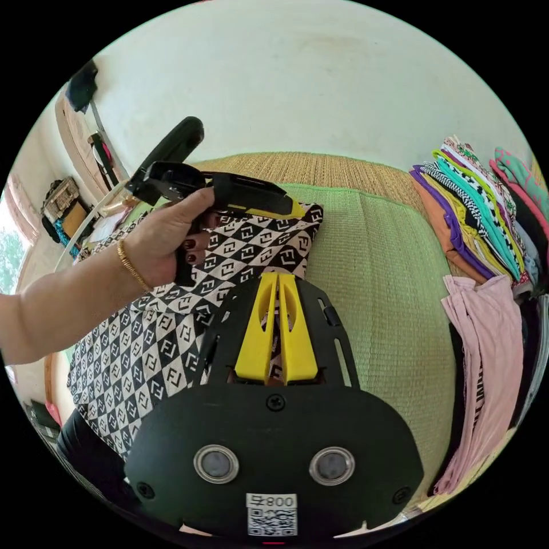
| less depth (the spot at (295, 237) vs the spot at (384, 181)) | the spot at (295, 237) |
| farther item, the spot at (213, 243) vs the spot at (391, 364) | the spot at (213, 243) |
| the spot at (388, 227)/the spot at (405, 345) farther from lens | the spot at (388, 227) |
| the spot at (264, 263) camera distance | 0.284 metres |
